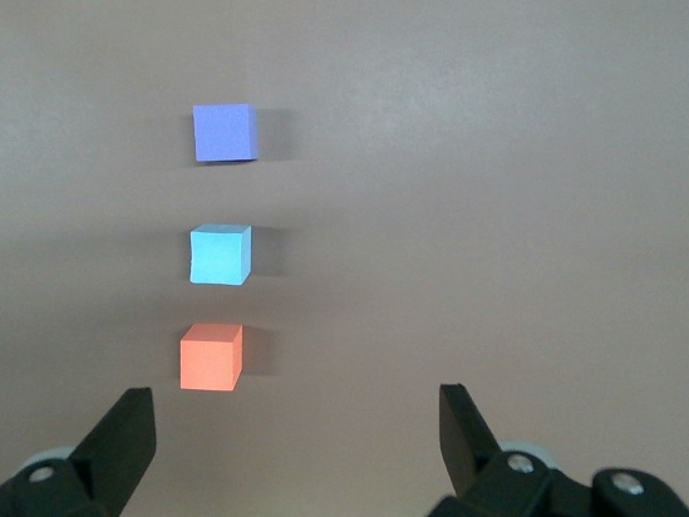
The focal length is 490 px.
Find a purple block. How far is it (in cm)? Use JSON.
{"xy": [225, 132], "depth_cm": 52.4}
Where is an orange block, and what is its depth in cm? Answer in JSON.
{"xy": [211, 358], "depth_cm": 55.9}
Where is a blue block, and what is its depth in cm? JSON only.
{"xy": [221, 256], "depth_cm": 53.4}
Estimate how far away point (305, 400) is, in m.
0.629
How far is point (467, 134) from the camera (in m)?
0.578
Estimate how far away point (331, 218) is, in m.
0.595
